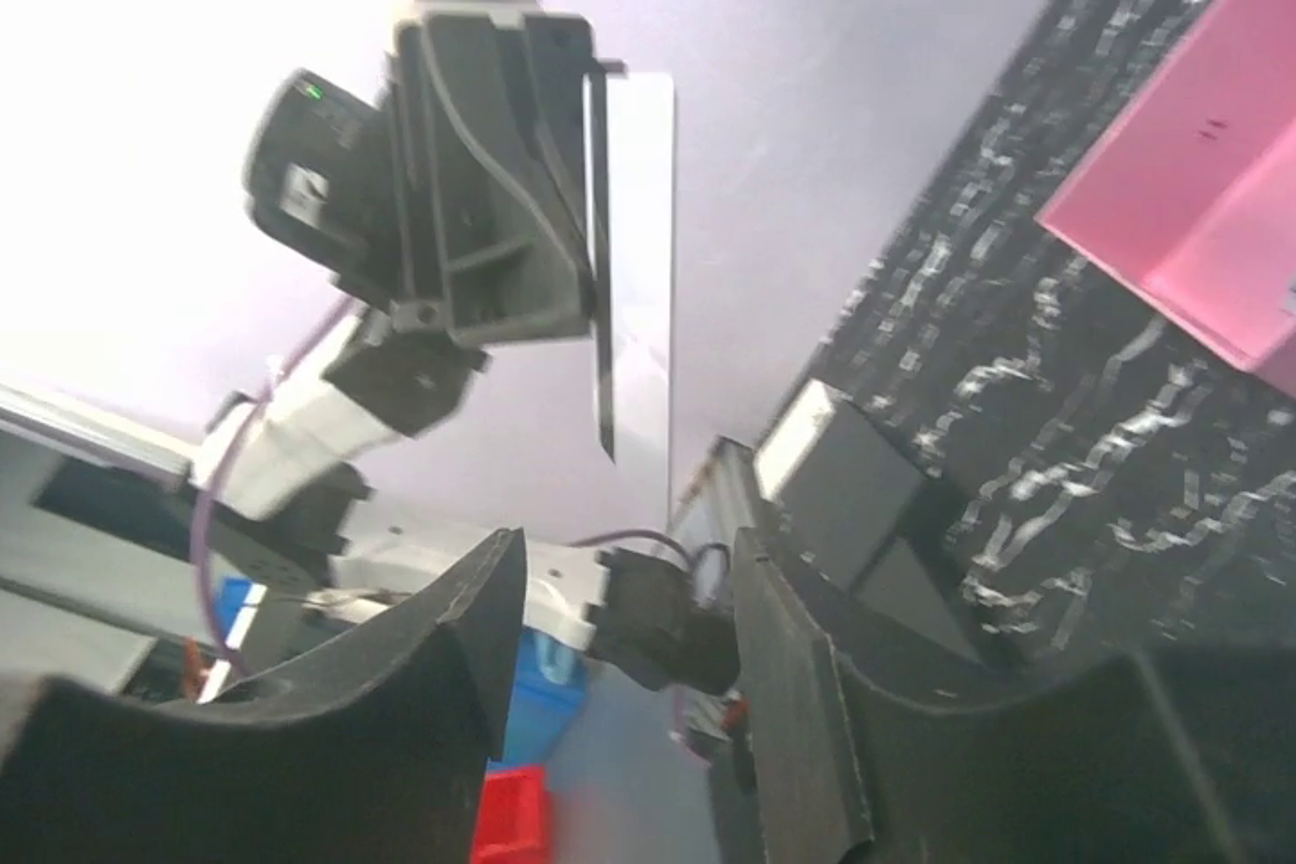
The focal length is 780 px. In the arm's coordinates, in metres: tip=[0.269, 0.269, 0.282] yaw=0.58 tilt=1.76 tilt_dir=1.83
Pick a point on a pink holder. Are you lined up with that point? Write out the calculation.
Pink holder: at (1239, 170)
Spot straight below the gripper: right of the image
Gap right in the image ≈ 0.171 m (measured in the arm's xy plane; from this camera angle, the point appears left of the landing spot)
Gap up in the image ≈ 0.276 m
Image right, in the arm's axes = (cos(yaw), sin(yaw)) = (cos(0.58), sin(0.58)) = (0.836, 0.548)
Image up, in the arm's axes = (-sin(yaw), cos(yaw)) = (-0.548, 0.836)
Move = gap right × image right + gap up × image up = 0.171 × (0.836, 0.548) + 0.276 × (-0.548, 0.836) = (-0.008, 0.324) m
New position = tip + move = (0.269, 0.269) + (-0.008, 0.324) = (0.261, 0.593) m
Distance to move = √((-0.008)² + 0.324²) = 0.324 m
Lined up (within 0.02 m)? 0.324 ≥ 0.02, so no
